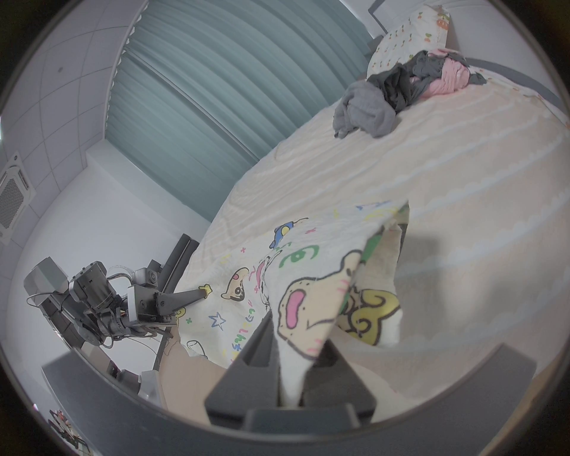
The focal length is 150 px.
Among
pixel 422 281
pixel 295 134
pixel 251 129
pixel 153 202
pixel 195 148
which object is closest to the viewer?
pixel 422 281

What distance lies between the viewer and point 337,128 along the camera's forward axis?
488 mm

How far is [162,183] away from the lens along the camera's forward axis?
7.034ft

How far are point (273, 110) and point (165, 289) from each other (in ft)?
8.780

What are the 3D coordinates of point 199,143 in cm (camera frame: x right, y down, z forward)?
(-104.4, -104.0, 159.7)

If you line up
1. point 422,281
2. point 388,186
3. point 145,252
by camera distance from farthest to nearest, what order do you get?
point 145,252
point 388,186
point 422,281

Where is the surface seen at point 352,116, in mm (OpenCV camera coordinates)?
(186, -306, 344)

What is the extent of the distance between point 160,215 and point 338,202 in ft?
9.306

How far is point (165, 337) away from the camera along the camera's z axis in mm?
1636

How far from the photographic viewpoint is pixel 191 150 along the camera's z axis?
1.669m

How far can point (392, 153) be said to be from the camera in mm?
248

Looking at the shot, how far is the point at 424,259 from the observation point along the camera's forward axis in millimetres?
130

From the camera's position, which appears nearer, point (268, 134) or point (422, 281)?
point (422, 281)

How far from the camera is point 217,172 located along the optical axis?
1.896m

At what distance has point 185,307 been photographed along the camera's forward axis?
17.2 centimetres

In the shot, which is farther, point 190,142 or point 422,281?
point 190,142

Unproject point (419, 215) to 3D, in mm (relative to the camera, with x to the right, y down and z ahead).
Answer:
(174, -17, 158)

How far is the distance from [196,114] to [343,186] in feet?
6.290

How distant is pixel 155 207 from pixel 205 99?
1871 millimetres

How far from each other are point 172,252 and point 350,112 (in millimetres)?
2718

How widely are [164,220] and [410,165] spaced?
2.950m

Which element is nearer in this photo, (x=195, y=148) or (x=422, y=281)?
(x=422, y=281)

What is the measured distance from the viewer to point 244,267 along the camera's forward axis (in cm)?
18.7
